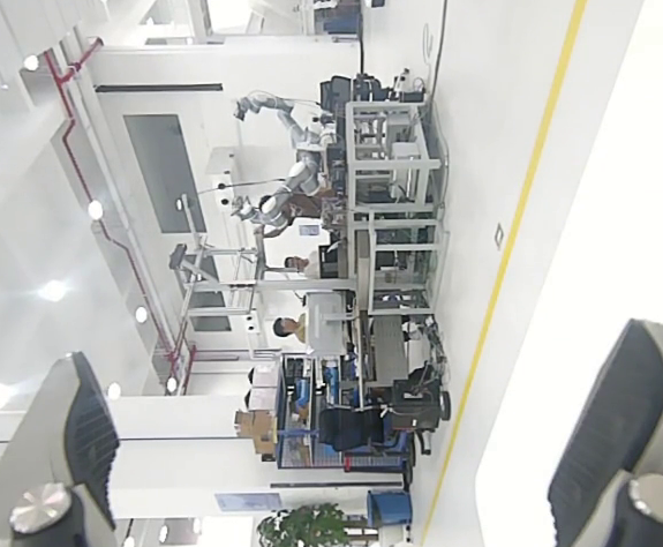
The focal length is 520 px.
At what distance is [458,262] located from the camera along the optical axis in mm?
3879

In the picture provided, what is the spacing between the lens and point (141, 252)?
25.002ft

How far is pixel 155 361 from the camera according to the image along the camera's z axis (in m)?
7.947

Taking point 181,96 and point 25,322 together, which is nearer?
point 25,322

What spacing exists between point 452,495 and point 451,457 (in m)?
0.296

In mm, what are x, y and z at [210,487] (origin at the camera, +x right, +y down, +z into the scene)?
(-1367, 2441, 5607)

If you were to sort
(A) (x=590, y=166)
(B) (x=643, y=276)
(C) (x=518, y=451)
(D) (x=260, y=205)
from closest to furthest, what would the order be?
(B) (x=643, y=276) < (A) (x=590, y=166) < (C) (x=518, y=451) < (D) (x=260, y=205)

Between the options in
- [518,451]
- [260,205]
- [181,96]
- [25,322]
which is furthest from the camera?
[181,96]

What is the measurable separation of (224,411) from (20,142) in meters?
3.592

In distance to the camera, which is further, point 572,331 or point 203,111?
point 203,111

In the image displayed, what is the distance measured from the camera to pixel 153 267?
25.431 feet

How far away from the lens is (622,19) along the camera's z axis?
1776 mm

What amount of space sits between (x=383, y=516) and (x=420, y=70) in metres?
4.636

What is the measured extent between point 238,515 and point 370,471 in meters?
1.719

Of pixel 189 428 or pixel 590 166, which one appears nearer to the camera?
pixel 590 166

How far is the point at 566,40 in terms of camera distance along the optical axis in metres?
2.173

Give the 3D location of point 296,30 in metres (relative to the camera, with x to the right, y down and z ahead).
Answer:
(-0.435, -3.038, 6.833)

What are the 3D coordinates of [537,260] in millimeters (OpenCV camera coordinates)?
(972, -49, 2415)

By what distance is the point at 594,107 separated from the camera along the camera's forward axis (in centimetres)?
194.0

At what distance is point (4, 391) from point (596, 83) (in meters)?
6.346

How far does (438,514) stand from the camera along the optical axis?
14.547 feet

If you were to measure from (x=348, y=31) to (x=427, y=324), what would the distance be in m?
4.134

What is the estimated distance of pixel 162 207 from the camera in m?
7.432
